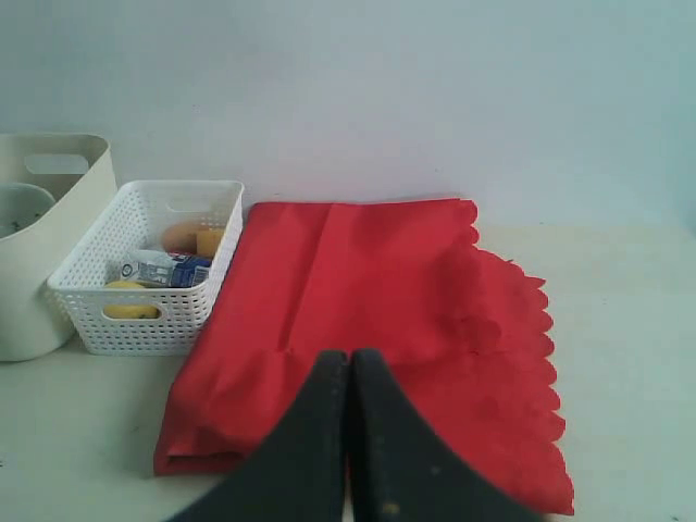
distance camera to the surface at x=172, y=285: 56cm.
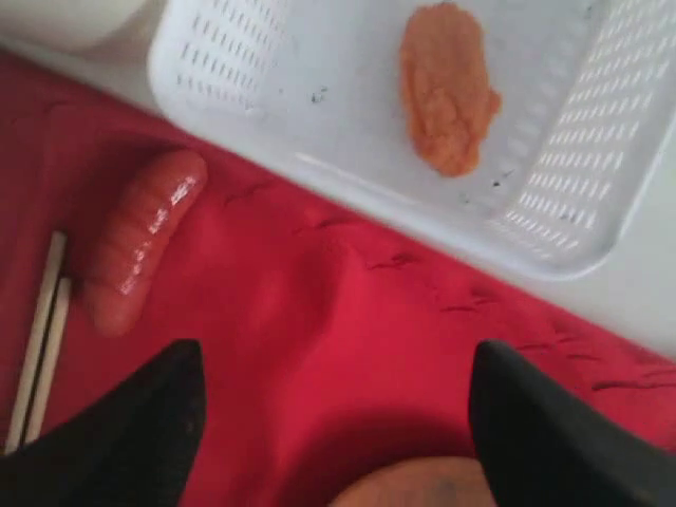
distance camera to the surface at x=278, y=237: 24cm.
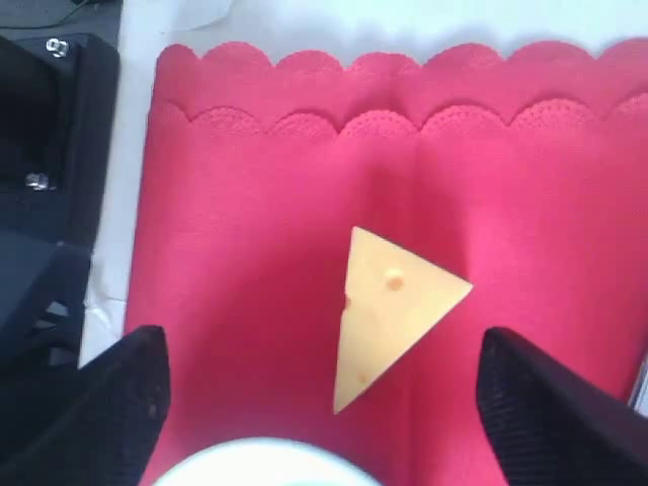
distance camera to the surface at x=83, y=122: 26cm.
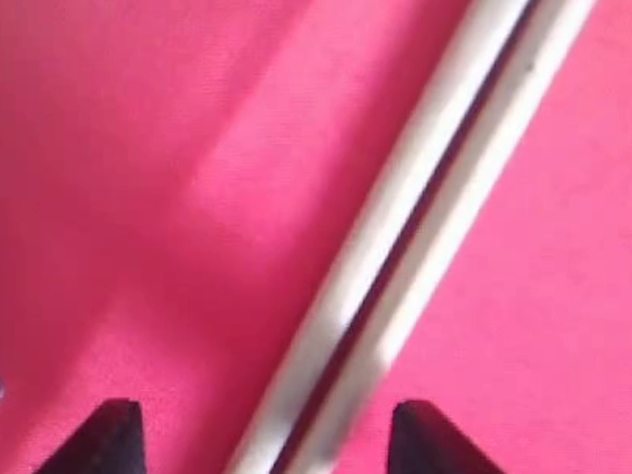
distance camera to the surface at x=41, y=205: 13cm.
